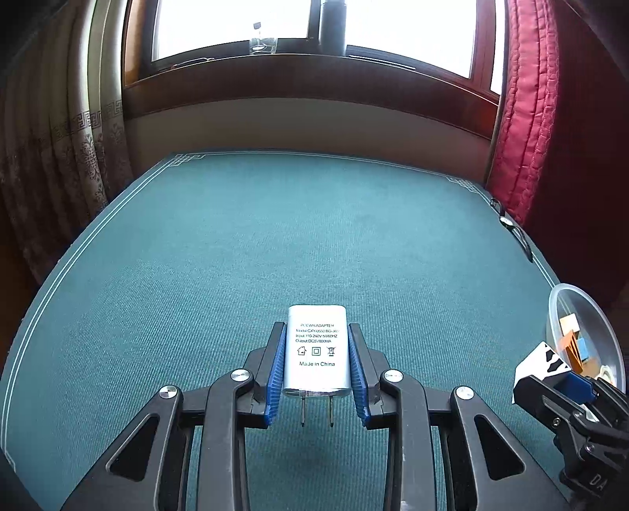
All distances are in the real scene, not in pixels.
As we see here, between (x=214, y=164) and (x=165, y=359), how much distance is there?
39.0 centimetres

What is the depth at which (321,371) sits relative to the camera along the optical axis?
0.309ft

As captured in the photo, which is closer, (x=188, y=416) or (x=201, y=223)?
(x=188, y=416)

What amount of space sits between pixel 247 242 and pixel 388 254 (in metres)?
0.15

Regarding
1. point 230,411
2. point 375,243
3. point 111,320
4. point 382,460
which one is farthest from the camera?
point 375,243

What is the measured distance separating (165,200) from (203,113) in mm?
320

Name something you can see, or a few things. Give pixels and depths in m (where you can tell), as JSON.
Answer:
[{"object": "white power adapter", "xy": [317, 346], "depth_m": 0.102}, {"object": "green table", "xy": [275, 236], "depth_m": 0.262}, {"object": "bowl", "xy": [602, 315]}]

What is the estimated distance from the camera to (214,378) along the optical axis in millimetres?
143

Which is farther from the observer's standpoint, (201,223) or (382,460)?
(201,223)

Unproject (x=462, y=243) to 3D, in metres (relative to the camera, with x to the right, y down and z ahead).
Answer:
(0.202, -0.031, 0.284)

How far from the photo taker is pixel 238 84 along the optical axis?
422 mm

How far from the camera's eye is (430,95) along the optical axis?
413mm

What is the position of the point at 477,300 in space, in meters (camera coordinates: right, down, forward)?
(0.173, 0.037, 0.212)

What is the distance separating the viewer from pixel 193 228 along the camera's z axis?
0.862 ft

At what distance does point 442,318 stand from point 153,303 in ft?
0.86

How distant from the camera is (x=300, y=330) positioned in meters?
0.11

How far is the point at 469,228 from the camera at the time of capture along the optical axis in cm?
31.7

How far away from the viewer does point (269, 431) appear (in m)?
0.12
